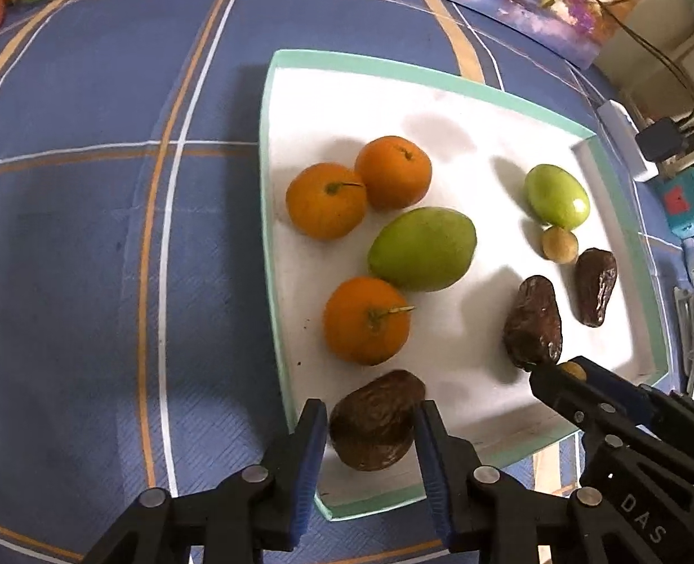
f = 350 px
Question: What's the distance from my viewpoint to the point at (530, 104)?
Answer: 219 mm

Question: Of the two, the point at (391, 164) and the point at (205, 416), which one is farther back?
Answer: The point at (391, 164)

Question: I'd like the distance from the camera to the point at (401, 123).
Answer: 204 mm

